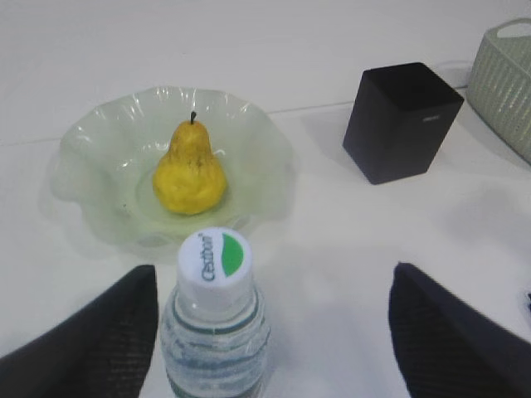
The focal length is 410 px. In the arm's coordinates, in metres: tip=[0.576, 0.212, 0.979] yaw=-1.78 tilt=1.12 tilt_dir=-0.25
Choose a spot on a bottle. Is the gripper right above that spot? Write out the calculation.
Bottle: at (214, 327)
Going straight down, the gripper lands: below the picture
Gap right in the picture ≈ -0.019 m
Gap up in the picture ≈ 0.021 m
Picture right, in the arm's axes = (cos(yaw), sin(yaw)) = (cos(-1.78), sin(-1.78)) = (-0.208, -0.978)
Picture up, in the arm's axes = (-sin(yaw), cos(yaw)) = (0.978, -0.208)
Move = gap right × picture right + gap up × picture up = -0.019 × (-0.208, -0.978) + 0.021 × (0.978, -0.208) = (0.024, 0.014) m
Target = tip + move = (0.576, 0.212) + (0.024, 0.014) = (0.600, 0.226) m
Length of the move = √(0.024² + 0.014²) = 0.028 m
Lined up (within 0.02 m)? 0.028 ≥ 0.02, so no
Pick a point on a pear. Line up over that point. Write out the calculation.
Pear: at (188, 177)
Going straight down, the gripper lands: below the picture
Gap right in the picture ≈ -0.057 m
Gap up in the picture ≈ 0.192 m
Picture right, in the arm's axes = (cos(yaw), sin(yaw)) = (cos(-1.78), sin(-1.78)) = (-0.208, -0.978)
Picture up, in the arm's axes = (-sin(yaw), cos(yaw)) = (0.978, -0.208)
Move = gap right × picture right + gap up × picture up = -0.057 × (-0.208, -0.978) + 0.192 × (0.978, -0.208) = (0.200, 0.016) m
Target = tip + move = (0.576, 0.212) + (0.200, 0.016) = (0.776, 0.228) m
Length of the move = √(0.200² + 0.016²) = 0.201 m
Lined up to begin with (within 0.02 m)? 0.201 ≥ 0.02, so no
